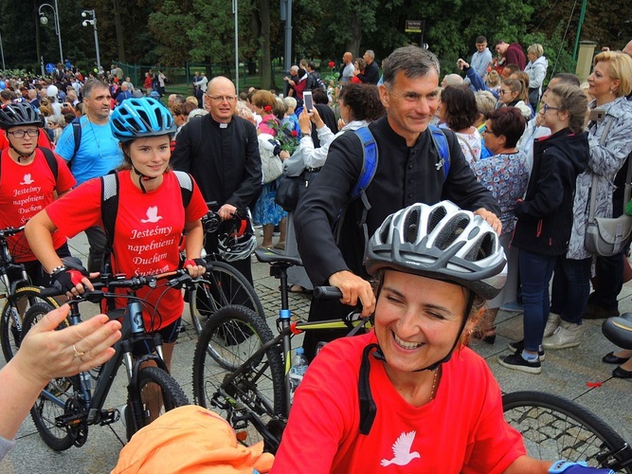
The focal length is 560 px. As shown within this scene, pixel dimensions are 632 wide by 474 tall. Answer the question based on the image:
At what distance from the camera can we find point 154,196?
3317mm

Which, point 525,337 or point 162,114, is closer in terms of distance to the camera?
point 162,114

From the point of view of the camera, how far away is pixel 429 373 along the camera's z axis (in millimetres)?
1703

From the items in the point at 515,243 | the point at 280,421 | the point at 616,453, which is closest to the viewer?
the point at 616,453

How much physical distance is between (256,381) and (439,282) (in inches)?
83.0

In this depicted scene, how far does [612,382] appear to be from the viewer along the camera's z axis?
4366 millimetres

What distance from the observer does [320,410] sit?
1489mm

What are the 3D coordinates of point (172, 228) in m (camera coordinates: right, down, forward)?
(-0.88, -0.05, 3.40)

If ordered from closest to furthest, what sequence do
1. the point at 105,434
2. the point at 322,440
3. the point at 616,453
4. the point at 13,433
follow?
the point at 13,433 → the point at 322,440 → the point at 616,453 → the point at 105,434

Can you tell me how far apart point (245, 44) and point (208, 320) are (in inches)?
1330

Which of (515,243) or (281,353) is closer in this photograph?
(281,353)

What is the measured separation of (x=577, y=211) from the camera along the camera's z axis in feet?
15.4

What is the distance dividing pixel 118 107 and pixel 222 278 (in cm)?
192

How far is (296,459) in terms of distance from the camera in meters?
1.39

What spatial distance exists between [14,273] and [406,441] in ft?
12.7

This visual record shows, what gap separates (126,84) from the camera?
85.7ft

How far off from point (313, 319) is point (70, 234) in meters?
1.44

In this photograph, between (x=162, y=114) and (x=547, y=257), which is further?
(x=547, y=257)

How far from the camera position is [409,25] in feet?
71.6

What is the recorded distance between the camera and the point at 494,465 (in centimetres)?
175

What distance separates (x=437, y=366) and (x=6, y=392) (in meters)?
1.12

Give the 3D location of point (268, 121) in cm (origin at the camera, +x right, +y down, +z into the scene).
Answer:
(-65, -158, 764)

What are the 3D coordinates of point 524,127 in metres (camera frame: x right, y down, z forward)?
(1.71, -0.90, 4.61)
